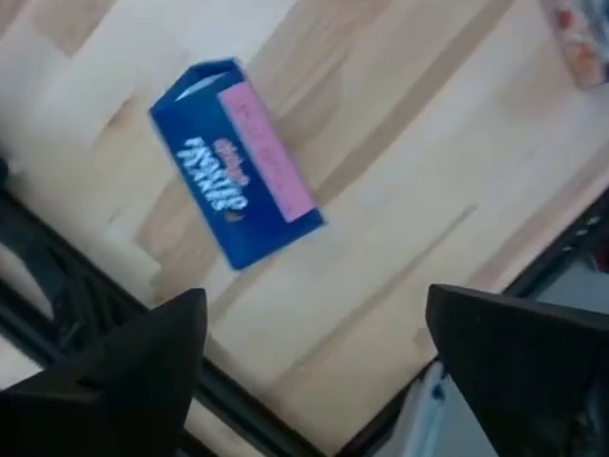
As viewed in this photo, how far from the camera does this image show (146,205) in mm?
279

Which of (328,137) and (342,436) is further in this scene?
(342,436)

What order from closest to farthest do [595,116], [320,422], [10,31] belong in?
[10,31] < [595,116] < [320,422]

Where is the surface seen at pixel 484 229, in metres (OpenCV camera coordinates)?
(0.122, 0.000, 0.293)

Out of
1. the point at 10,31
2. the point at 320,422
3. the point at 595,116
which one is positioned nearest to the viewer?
the point at 10,31

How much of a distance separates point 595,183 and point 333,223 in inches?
6.95

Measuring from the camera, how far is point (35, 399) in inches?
1.69

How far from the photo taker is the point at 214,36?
26.2 cm

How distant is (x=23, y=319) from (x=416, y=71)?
306 mm

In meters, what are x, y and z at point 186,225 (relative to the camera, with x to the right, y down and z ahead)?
(-0.082, -0.002, 0.283)

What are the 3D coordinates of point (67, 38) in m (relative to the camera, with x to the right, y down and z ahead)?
(-0.152, -0.122, 0.258)

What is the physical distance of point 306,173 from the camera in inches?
11.03

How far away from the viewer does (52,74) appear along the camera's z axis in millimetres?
261

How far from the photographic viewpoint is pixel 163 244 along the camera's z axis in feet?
0.94

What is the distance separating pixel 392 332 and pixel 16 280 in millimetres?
266

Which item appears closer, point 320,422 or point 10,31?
point 10,31

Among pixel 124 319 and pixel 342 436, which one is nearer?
pixel 124 319

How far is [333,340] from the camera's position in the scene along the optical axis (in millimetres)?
303

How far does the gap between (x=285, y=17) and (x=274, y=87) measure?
4.3 cm

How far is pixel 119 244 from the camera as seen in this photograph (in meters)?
0.28

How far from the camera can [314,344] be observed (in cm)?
30.3

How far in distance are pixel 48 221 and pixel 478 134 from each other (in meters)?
0.30

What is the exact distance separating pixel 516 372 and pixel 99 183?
27.3 centimetres
